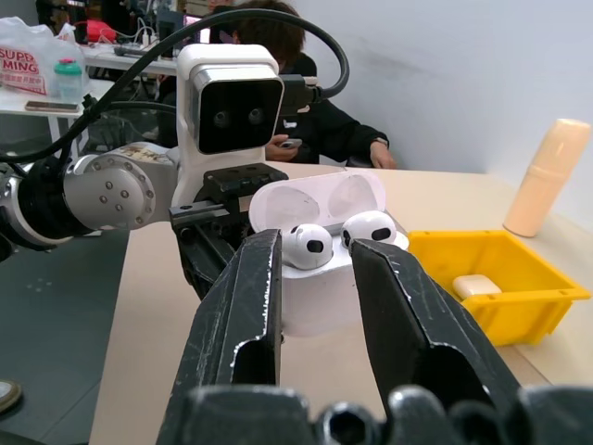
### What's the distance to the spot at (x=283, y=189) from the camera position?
12.9 cm

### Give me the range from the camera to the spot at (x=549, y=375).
33.5 cm

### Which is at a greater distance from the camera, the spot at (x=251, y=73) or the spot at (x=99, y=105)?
The spot at (x=99, y=105)

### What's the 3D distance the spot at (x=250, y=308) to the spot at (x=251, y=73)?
12.8 cm

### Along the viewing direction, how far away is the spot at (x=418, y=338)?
6.1 cm

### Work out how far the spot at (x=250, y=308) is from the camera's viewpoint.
6.3 cm

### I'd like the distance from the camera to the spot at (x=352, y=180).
13.6 cm

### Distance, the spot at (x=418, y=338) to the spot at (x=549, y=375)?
37.0 cm

